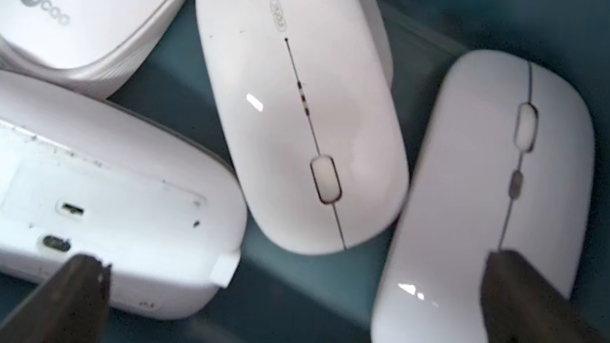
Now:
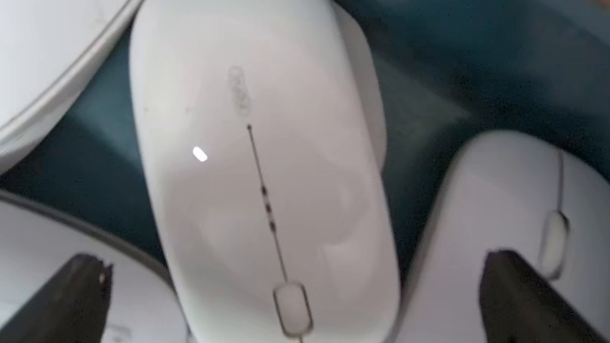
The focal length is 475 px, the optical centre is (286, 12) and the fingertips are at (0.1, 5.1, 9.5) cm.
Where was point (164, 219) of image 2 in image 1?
[226, 114]
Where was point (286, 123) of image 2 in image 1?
[314, 37]
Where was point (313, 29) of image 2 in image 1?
out of view
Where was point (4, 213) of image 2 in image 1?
[115, 114]
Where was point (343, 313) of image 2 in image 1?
[365, 187]
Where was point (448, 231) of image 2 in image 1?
[442, 127]
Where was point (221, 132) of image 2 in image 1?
[266, 44]
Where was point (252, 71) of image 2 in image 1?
[287, 2]
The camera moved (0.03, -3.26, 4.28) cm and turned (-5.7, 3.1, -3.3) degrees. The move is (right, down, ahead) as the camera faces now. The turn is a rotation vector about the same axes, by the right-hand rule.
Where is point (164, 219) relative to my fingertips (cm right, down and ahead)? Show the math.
Same point in image 1: (226, 114)
Lens distortion: small
Corrected for the turn = (226, 114) rotated by (5.7, -3.1, 3.3) degrees = (196, 62)
Shift in y = 62 - 219 = -157 px
Pixels from centre = 62 - 12 = 50 px
Depth = (focal length * move down - pixels from centre * move ahead) / shift = (475 * (-3.26) - 50 * 4.28) / (-157) = (-1548.5 - 214) / (-157) = -1762.5 / (-157) = 11.2 cm
Right of the camera ≈ -2.9 cm
Down from the camera ≈ 4.6 cm
From the fingertips = (right, down, depth) - fingertips = (-2.9, 4.6, 11.2) - (0.1, 5.1, 9.5) = (-3.0, -0.5, 1.7) cm
Would the fingertips close on that exact spot? no
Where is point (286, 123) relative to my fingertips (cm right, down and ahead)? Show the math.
Same point in image 1: (314, 37)
Lens distortion: small
Corrected for the turn = (314, 37) rotated by (5.7, -3.1, 3.3) degrees = (288, -9)
Shift in y = -9 - 123 = -132 px
Pixels from centre = -9 - 12 = -21 px
Depth = (focal length * move down - pixels from centre * move ahead) / shift = (475 * (-3.26) - (-21) * 4.28) / (-132) = (-1548.5 - (-89.88)) / (-132) = -1458.62 / (-132) = 11.1 cm
Right of the camera ≈ 0.0 cm
Down from the camera ≈ 2.4 cm
From the fingertips = (right, down, depth) - fingertips = (0.0, 2.4, 11.1) - (0.1, 5.1, 9.5) = (-0.1, -2.7, 1.6) cm
Would the fingertips close on that exact spot? no
